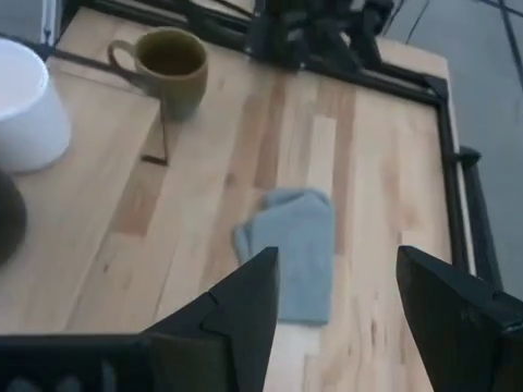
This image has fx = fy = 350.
left or right for the grey cloth @ (293, 227)
=> Left, I think.
Tell me how to nudge the arm so it's aiming right at the white mug @ (12, 120). In mm, please. Roughly is fine.
=> Go 242 mm to the left and 16 mm up.
how far till the fingertips are even with the grey cloth @ (293, 227)
In mm, please. Roughly is fine.
=> I'd say 381 mm.
would 100 mm of forward travel leave the gripper short of the white mug @ (12, 120)
=> Yep.
